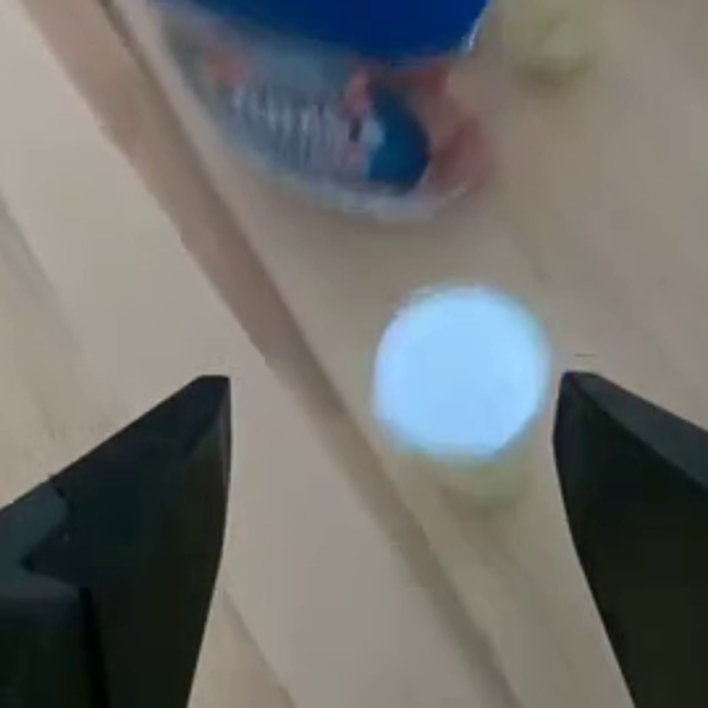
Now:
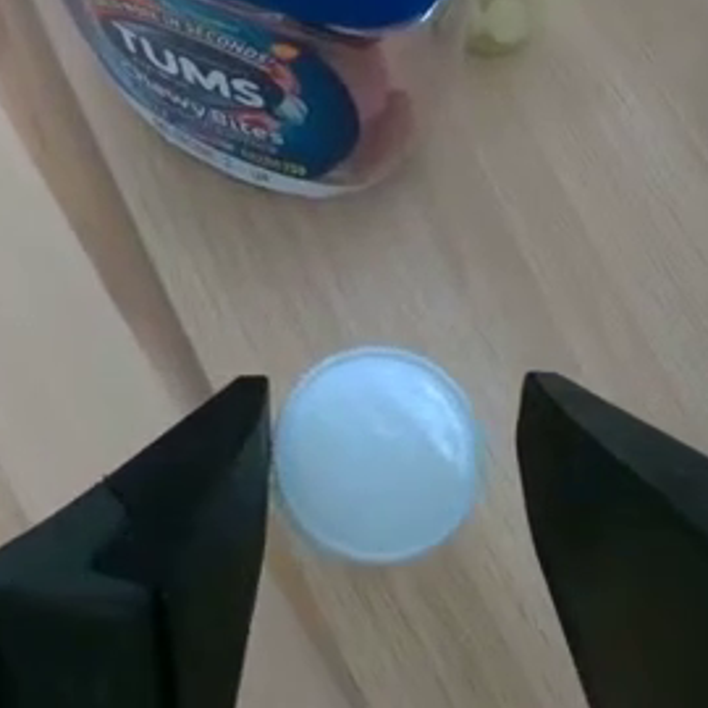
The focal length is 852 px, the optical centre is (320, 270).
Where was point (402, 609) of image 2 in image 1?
[519, 569]
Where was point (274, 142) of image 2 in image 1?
[363, 166]
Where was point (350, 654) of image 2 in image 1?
[474, 612]
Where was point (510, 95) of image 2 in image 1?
[576, 113]
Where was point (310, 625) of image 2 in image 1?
[448, 616]
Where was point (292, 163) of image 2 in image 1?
[381, 183]
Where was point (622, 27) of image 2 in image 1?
[675, 40]
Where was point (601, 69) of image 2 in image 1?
[659, 79]
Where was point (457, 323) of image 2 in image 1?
[547, 314]
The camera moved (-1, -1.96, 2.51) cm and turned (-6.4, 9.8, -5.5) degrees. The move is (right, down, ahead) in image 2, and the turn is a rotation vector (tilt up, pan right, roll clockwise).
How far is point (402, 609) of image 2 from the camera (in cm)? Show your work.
Match in image 1: (519, 569)
Lens distortion: small
With the camera's turn undone = (519, 569) rotated by (6.4, -9.8, 5.5) degrees = (343, 470)
Shift in y = 470 − 609 = -139 px
Pixels from centre = 470 − 270 = 200 px
Depth = (focal length × move down − pixels from centre × move ahead) ÷ shift = (852 × (-1.96) − 200 × 2.51) ÷ (-139) = (-1669.92 − 502) ÷ (-139) = -2171.92 ÷ (-139) = 15.6 cm
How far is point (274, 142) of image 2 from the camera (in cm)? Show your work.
Match in image 1: (363, 166)
Lens distortion: small
With the camera's turn undone = (363, 166) rotated by (6.4, -9.8, 5.5) degrees = (231, 64)
Shift in y = 64 − 142 = -78 px
Pixels from centre = 64 − 270 = -206 px
Depth = (focal length × move down − pixels from centre × move ahead) ÷ shift = (852 × (-1.96) − (-206) × 2.51) ÷ (-78) = (-1669.92 − (-517.06)) ÷ (-78) = -1152.86 ÷ (-78) = 14.8 cm
